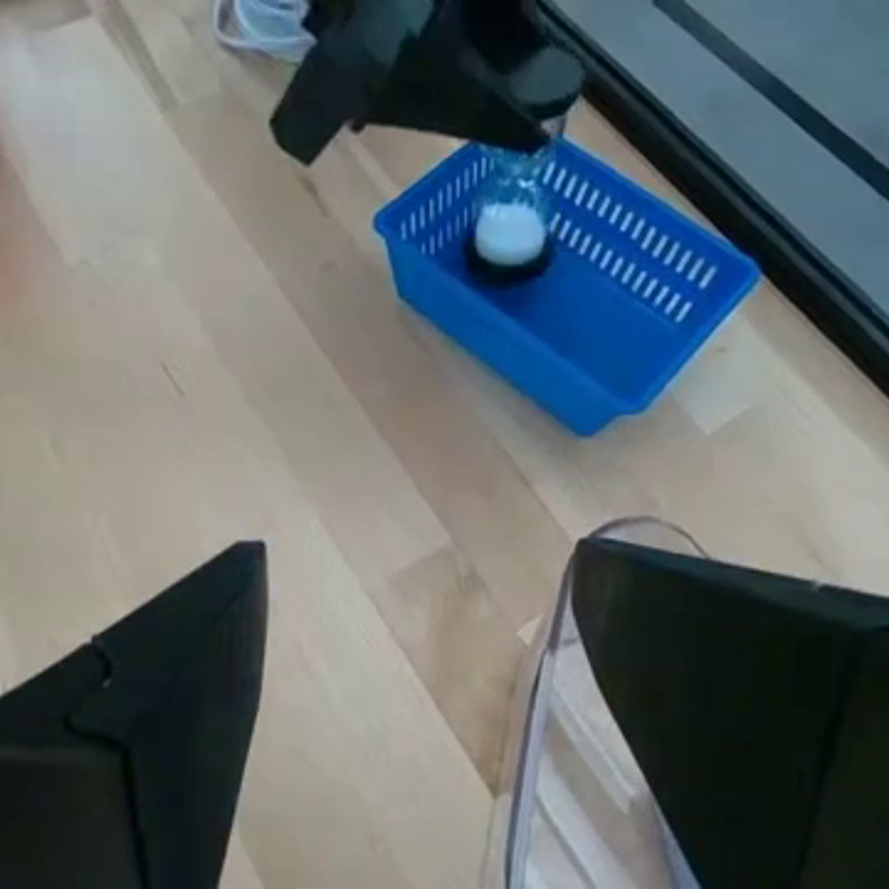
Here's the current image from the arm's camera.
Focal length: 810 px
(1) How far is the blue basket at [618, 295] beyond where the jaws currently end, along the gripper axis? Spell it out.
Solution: Thirty-four centimetres.
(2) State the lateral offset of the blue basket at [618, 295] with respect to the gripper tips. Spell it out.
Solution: Right: thirteen centimetres.
